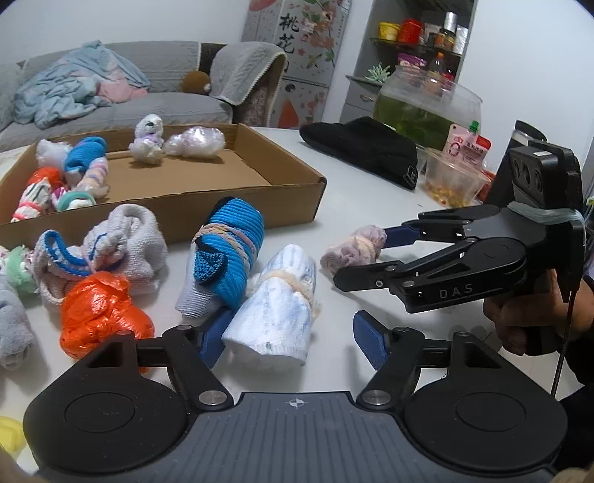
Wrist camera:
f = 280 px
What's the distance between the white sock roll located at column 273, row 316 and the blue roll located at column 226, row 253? Approximately 4.2 centimeters.
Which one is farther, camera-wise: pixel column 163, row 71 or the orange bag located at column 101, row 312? Pixel column 163, row 71.
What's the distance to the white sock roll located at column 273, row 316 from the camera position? Approximately 13.0 centimeters.
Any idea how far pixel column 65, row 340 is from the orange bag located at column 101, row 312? Approximately 2.8 centimeters.
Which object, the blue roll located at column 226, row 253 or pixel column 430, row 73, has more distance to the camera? Pixel column 430, row 73.
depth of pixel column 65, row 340 Approximately 9.5 centimeters.
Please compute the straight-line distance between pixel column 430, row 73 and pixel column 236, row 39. Approximately 160.9 centimeters.
